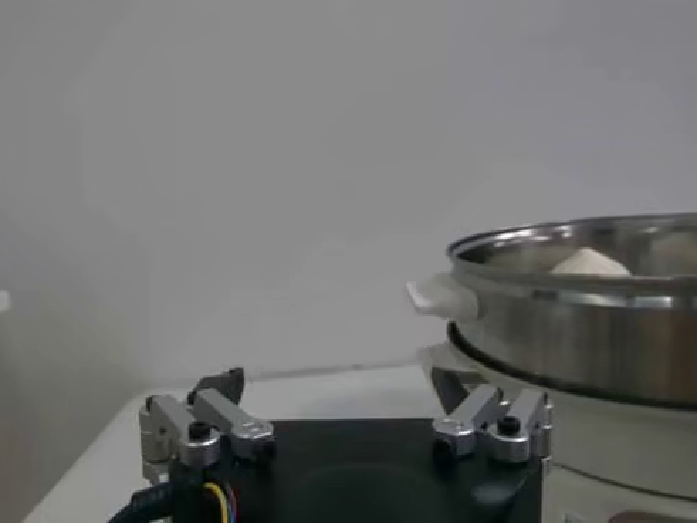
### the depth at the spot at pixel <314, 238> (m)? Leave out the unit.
0.693

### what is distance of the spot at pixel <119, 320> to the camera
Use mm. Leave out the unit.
694

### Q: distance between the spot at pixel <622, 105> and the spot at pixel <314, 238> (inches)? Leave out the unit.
18.8

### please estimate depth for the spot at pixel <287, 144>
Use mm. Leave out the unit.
664

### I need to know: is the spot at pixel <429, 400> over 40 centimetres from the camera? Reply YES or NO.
YES

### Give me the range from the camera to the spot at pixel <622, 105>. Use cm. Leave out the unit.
69.1

